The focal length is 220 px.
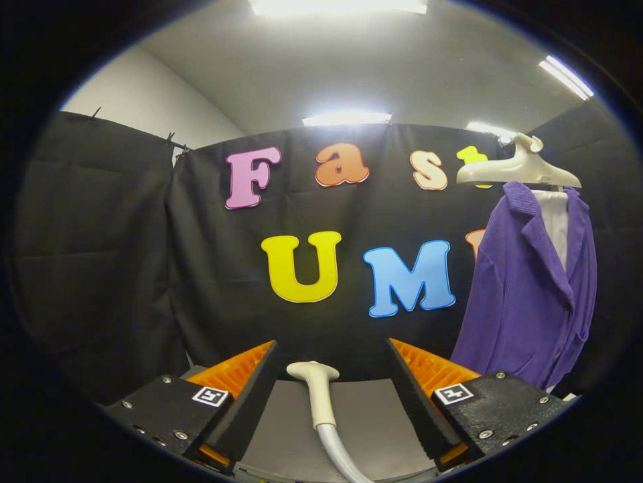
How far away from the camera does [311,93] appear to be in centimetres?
170.0

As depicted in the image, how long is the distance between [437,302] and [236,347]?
84.1cm

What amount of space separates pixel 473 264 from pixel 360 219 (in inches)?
20.96

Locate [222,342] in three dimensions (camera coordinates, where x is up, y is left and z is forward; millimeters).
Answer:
(-472, 419, 754)

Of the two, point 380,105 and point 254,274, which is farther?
point 380,105

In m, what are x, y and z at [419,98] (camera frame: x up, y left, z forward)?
(1.807, -1.036, 1.721)

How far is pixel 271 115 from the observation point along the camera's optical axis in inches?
78.26

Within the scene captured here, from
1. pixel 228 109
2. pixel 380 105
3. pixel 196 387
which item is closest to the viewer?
pixel 196 387

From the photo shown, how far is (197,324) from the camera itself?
29.85 inches

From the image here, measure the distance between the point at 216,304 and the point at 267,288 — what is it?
0.774 ft

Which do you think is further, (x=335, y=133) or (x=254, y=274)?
(x=335, y=133)

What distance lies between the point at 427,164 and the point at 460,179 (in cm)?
63.8

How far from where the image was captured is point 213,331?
76.1 cm

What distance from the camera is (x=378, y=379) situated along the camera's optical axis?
713 millimetres

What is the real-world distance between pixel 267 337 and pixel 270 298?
0.180 m

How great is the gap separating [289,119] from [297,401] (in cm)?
267.8

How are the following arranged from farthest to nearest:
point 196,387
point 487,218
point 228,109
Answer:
point 228,109
point 487,218
point 196,387

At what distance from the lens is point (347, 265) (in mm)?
806

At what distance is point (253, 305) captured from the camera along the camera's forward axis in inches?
30.94

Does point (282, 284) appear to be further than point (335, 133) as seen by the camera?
No

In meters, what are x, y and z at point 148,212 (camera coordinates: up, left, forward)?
(0.150, 0.732, 0.706)

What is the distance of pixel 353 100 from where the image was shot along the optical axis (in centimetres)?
185.6

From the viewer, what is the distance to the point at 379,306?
0.773 m
